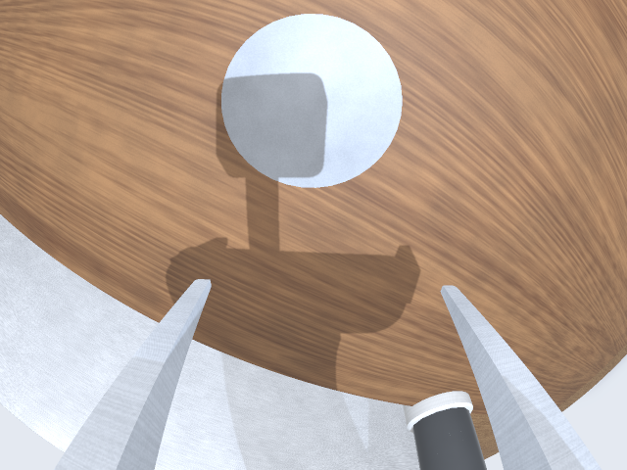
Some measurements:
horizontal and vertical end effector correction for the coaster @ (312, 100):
Left 0.3 in, up 2.9 in
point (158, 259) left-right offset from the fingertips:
Left 4.9 in
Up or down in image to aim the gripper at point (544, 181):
Up
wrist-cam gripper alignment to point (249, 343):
Left 2.5 in, down 4.6 in
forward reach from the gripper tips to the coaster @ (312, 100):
2.3 in
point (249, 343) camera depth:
8.9 in
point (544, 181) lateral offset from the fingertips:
Right 6.2 in
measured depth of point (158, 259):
7.4 in
